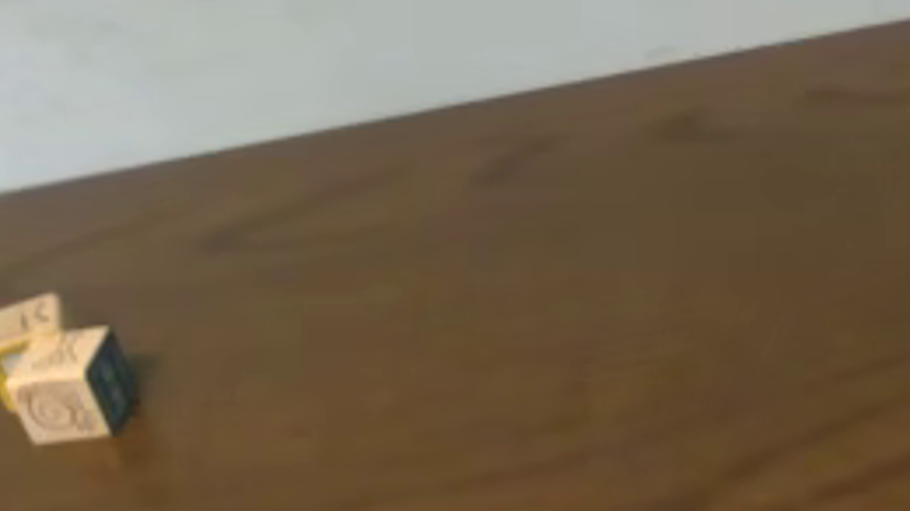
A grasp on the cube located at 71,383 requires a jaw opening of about 4 centimeters.
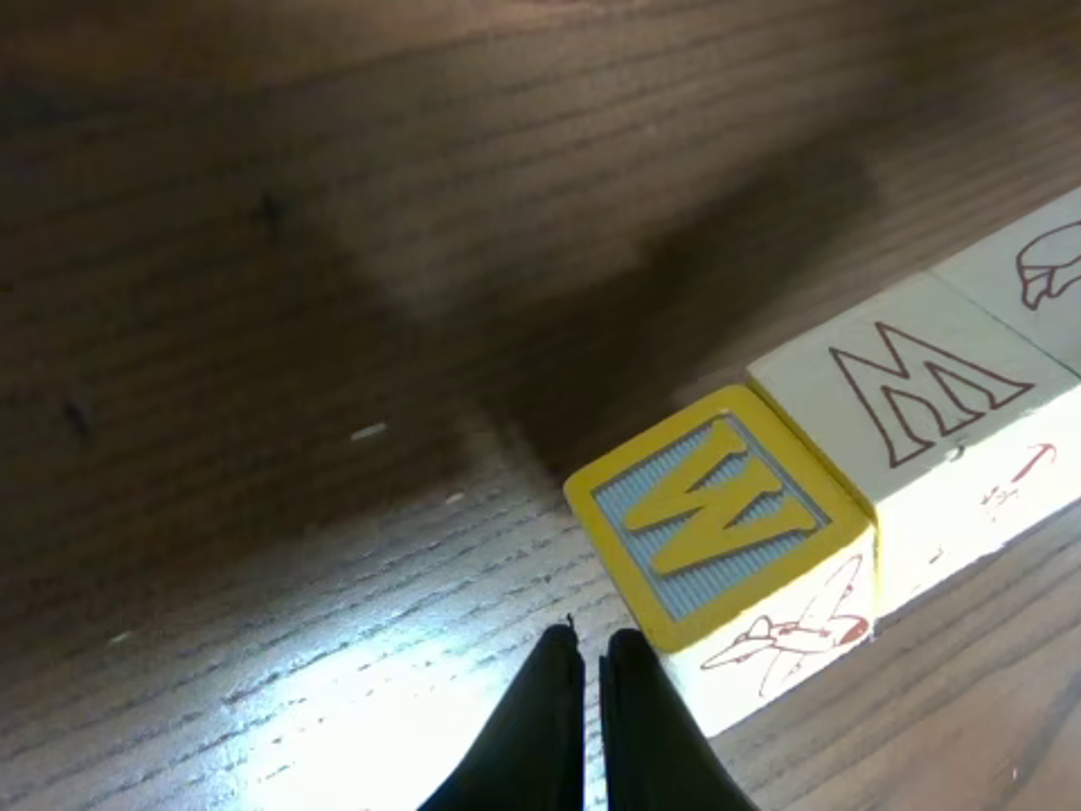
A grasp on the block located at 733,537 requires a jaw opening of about 3 centimeters.
